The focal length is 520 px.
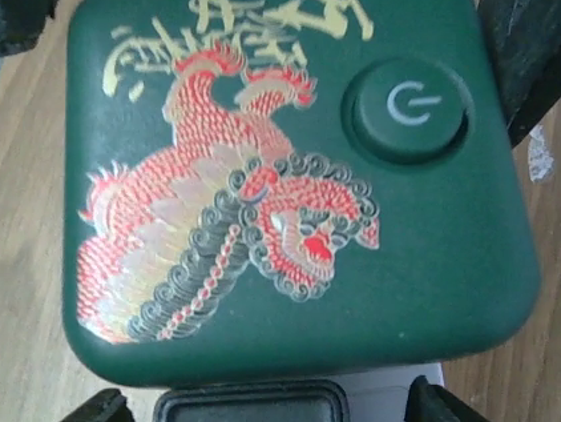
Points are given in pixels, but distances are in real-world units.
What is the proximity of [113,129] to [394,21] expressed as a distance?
0.038m

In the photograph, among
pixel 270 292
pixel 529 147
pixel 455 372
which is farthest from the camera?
pixel 529 147

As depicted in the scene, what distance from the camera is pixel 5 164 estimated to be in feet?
0.575

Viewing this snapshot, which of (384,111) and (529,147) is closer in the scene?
(384,111)

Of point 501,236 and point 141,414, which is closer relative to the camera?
point 501,236

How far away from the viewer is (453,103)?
2.43 inches

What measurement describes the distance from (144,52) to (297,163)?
25 mm

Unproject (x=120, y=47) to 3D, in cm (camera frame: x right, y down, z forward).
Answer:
(-2.1, -2.1, 6.8)

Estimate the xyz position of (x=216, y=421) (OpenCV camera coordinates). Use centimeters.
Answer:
(-0.8, 2.7, 6.6)

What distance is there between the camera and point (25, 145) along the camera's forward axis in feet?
0.581

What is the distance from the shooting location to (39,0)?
7.5 cm

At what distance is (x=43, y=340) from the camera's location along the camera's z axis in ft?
0.497

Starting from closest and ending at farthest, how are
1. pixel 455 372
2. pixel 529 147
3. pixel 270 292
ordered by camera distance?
pixel 270 292
pixel 455 372
pixel 529 147

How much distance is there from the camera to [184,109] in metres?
0.064

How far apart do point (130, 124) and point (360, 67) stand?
0.096 feet

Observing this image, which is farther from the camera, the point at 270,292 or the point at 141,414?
the point at 141,414

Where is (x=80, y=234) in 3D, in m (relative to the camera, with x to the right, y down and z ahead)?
(-0.023, 0.003, 0.060)

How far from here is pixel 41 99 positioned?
184mm

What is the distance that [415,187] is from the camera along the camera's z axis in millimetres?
60

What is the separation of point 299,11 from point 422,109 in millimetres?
21

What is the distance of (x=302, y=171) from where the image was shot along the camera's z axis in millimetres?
61
